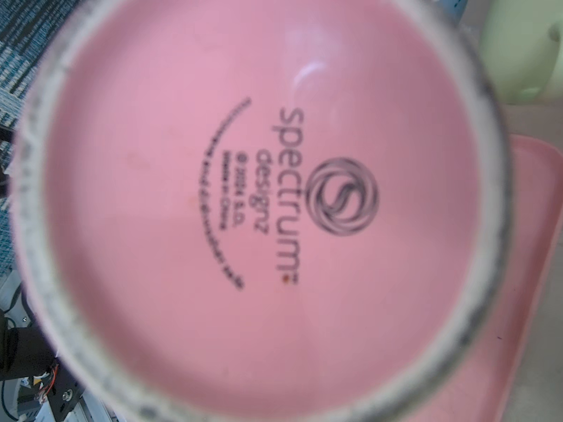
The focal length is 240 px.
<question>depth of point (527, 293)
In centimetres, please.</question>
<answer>The depth is 19.3 centimetres.</answer>
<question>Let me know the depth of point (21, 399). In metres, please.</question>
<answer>The depth is 0.332 metres.</answer>
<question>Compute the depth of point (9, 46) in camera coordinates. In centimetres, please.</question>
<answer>Depth: 39.5 centimetres.</answer>
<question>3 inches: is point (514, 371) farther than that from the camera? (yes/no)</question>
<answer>yes</answer>
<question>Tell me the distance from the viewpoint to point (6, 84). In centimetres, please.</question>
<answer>Approximately 40.7 centimetres.</answer>
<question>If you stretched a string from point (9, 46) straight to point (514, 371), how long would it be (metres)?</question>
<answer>Just about 0.811 metres.</answer>
